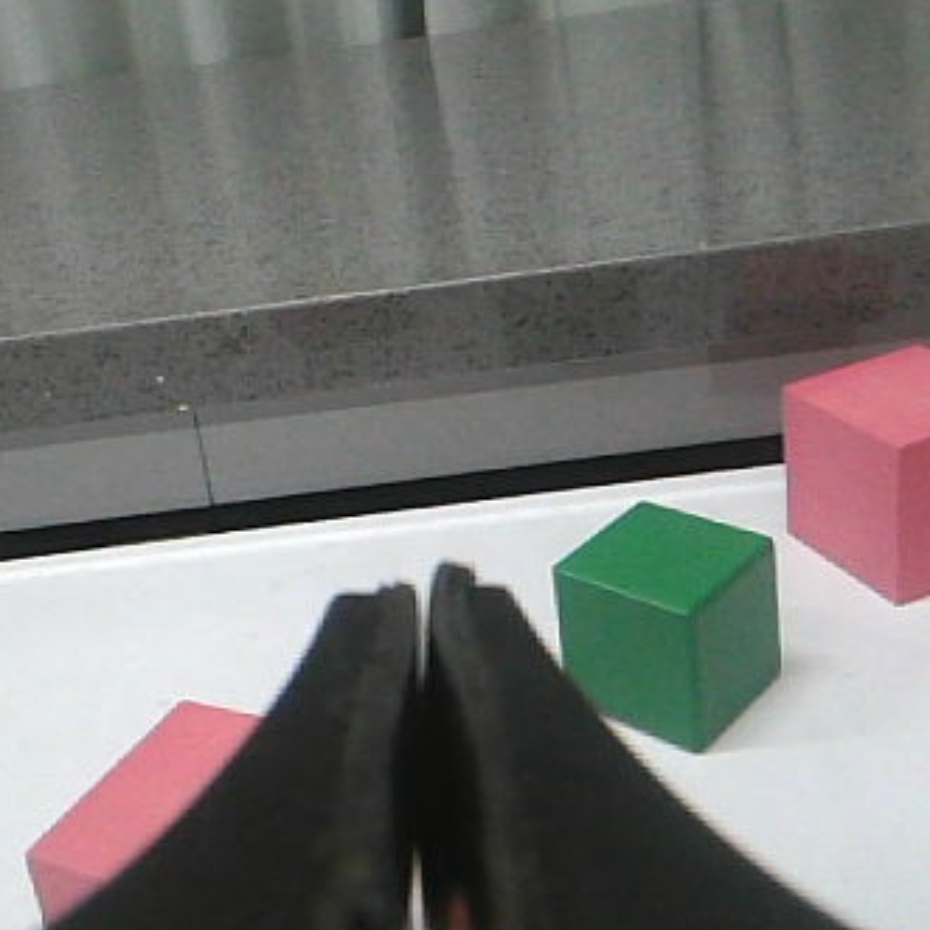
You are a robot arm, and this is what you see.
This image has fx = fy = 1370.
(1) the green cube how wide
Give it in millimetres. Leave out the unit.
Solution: 66
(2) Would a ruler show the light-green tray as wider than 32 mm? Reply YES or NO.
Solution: No light-green tray visible
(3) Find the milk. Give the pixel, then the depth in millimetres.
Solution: Can't see any milk
